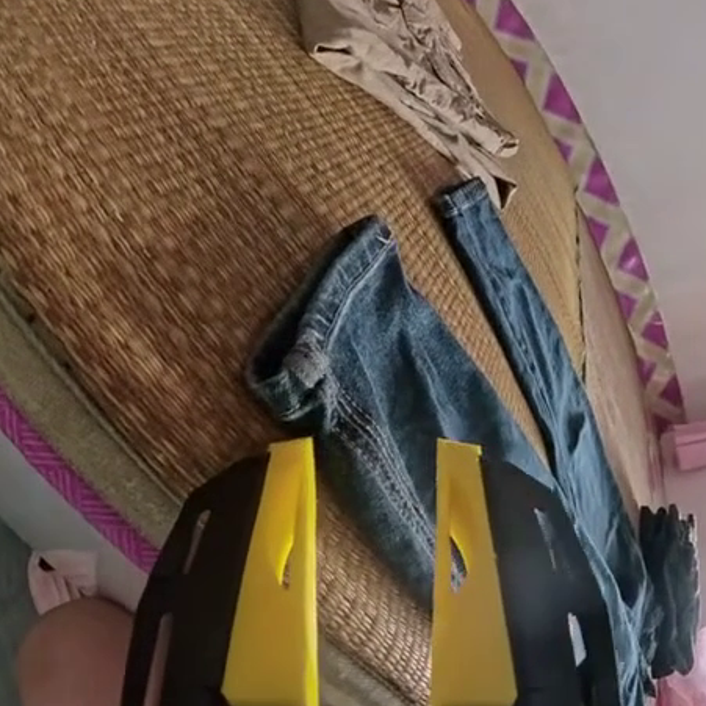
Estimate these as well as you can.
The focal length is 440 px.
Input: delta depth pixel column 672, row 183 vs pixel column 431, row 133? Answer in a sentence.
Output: Measured from the camera, pixel column 672, row 183 sits behind pixel column 431, row 133 by 54.5 inches.
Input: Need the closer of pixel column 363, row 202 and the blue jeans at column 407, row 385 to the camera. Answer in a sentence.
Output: Measured from the camera, the closer of pixel column 363, row 202 and the blue jeans at column 407, row 385 is the blue jeans at column 407, row 385.
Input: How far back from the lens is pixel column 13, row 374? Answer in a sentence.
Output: Measured from the camera, pixel column 13, row 374 is 5.8 inches away.
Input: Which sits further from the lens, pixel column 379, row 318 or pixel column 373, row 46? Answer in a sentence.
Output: For pixel column 373, row 46 versus pixel column 379, row 318, the deeper object is pixel column 373, row 46.
